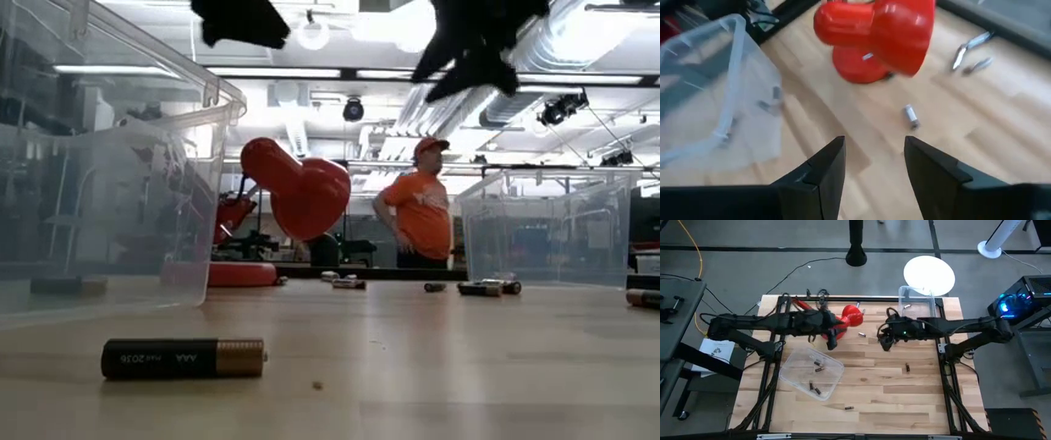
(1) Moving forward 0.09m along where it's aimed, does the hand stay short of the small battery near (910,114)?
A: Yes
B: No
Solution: A
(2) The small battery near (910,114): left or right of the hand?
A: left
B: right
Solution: B
